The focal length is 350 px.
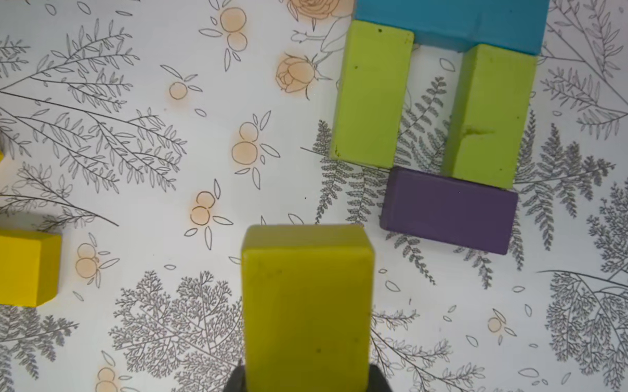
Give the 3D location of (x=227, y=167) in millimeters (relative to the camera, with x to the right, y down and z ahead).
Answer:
(-43, -13, 172)

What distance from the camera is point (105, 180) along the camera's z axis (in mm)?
168

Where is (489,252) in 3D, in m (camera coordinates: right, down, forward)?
(0.084, 0.025, 0.173)

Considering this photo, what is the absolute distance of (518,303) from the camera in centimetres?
19.1

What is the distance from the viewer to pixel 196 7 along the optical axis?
0.543ft

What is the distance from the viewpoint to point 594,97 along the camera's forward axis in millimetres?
186

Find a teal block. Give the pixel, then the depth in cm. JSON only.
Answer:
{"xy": [450, 9], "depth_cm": 16.1}

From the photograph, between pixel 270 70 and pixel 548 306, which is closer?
pixel 270 70

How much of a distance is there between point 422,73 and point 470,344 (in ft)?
0.440

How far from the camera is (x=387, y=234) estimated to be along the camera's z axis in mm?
182

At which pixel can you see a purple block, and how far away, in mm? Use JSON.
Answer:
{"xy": [448, 211], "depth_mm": 169}

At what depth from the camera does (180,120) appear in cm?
16.9

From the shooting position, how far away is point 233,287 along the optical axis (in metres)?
0.177

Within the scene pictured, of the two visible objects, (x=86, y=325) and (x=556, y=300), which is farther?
(x=556, y=300)

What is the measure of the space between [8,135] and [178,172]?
8.3cm

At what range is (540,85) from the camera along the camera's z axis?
0.183m

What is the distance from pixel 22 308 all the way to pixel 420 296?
7.88 inches

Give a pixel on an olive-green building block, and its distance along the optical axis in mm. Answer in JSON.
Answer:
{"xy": [307, 302], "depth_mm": 78}

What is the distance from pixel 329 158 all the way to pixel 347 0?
0.241ft
